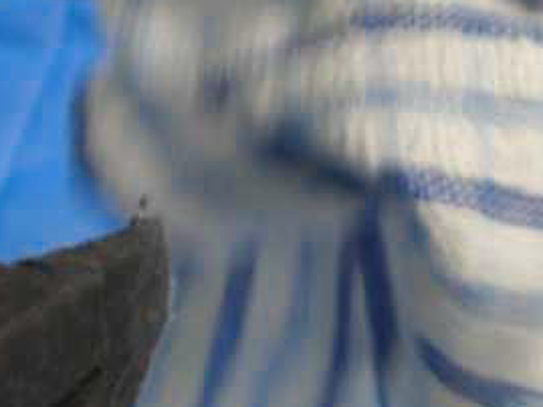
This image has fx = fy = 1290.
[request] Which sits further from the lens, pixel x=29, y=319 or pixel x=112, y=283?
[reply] pixel x=112, y=283
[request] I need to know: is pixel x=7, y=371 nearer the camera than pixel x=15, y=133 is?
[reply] Yes
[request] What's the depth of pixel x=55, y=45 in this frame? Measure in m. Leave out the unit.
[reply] 0.728
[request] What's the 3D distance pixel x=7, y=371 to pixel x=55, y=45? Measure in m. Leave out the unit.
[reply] 0.626
